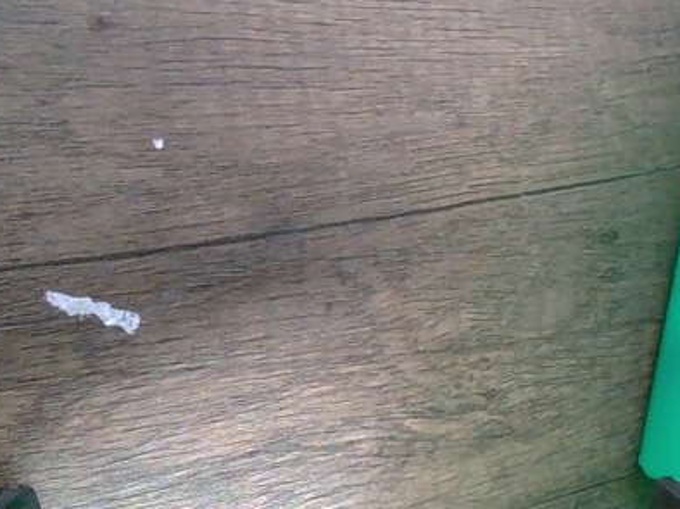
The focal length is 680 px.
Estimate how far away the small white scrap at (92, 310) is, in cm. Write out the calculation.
Actual span ≈ 1.5 cm
Opposite edges: (46, 296), (138, 324)
Span in pixels = √((138 - 46)² + (324 - 296)²) = 96 px
Depth = focal length · actual span / span in pixels = 680 · 1.5 / 96 = 10.6 cm
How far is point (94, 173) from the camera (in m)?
0.107
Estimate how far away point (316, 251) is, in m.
0.127
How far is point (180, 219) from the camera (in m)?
0.114
